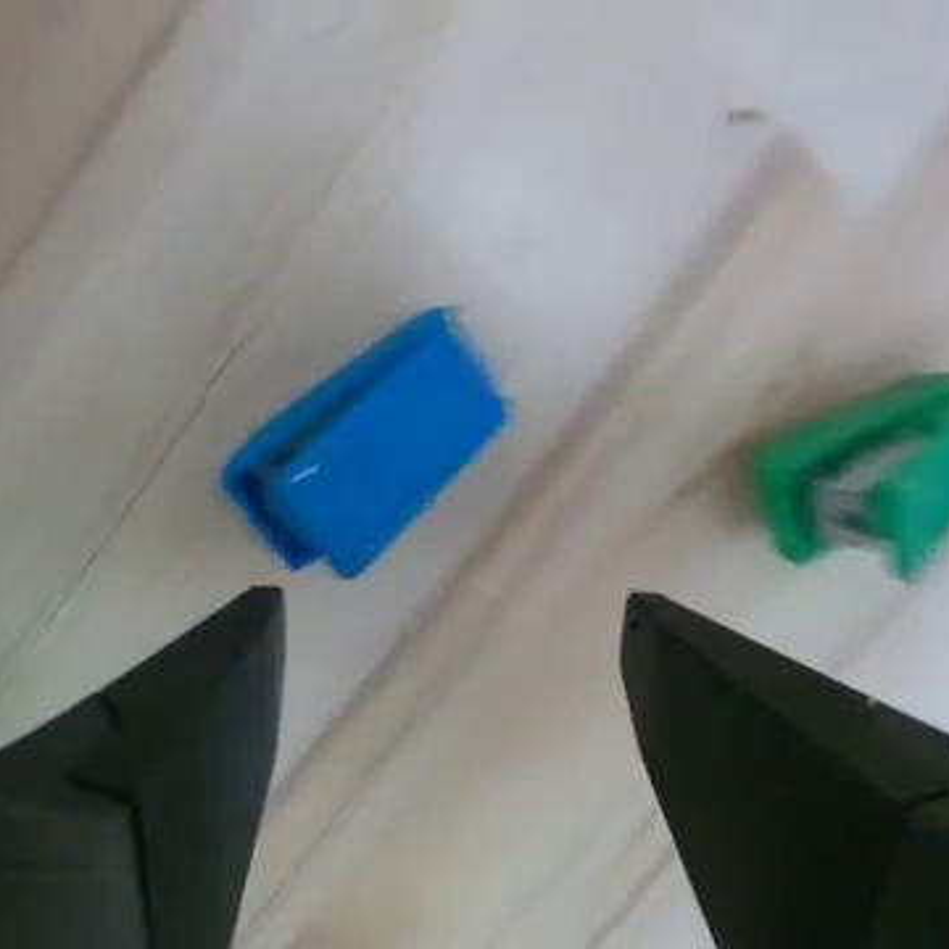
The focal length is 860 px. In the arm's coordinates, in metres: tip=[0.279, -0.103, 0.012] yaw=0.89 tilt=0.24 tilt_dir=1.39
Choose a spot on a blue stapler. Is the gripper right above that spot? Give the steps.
Blue stapler: at (341, 470)
Going straight down, the gripper lands at: (415, 569)
Gap right in the image ≈ -0.014 m
Gap up in the image ≈ 0.020 m
Image right, in the arm's axes = (cos(yaw), sin(yaw)) = (cos(0.89), sin(0.89)) = (0.629, 0.777)
Image up, in the arm's axes = (-sin(yaw), cos(yaw)) = (-0.777, 0.629)
Move = gap right · image right + gap up · image up = -0.014 · (0.629, 0.777) + 0.020 · (-0.777, 0.629) = (-0.024, 0.002) m
Target = tip + move = (0.279, -0.103) + (-0.024, 0.002) = (0.255, -0.101) m
Length of the move = √((-0.024)² + 0.002²) = 0.024 m
Lined up (within 0.02 m)? 0.024 ≥ 0.02, so no
